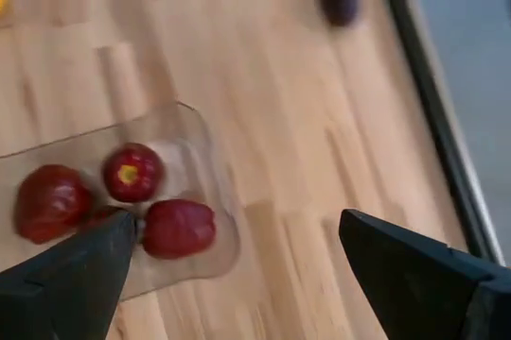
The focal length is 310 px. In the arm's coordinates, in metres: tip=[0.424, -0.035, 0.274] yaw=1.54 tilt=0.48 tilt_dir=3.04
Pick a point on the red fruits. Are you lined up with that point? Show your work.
Red fruits: pixel (133, 172)
Where the gripper would land: (216, 214)
Offset right in the picture ≈ -0.084 m
Offset up in the picture ≈ 0.041 m
Picture right, in the arm's axes = (cos(yaw), sin(yaw)) = (cos(1.54), sin(1.54)) = (0.031, 1.000)
Picture up, in the arm's axes = (-sin(yaw), cos(yaw)) = (-1.000, 0.031)
Move = offset right × picture right + offset up × picture up = -0.084 × (0.031, 1.000) + 0.041 × (-1.000, 0.031) = (-0.044, -0.083) m
Target = tip + move = (0.424, -0.035) + (-0.044, -0.083) = (0.380, -0.118) m
Distance to move = √((-0.044)² + (-0.083)²) = 0.094 m
Lined up (within 0.02 m)? 0.094 ≥ 0.02, so no
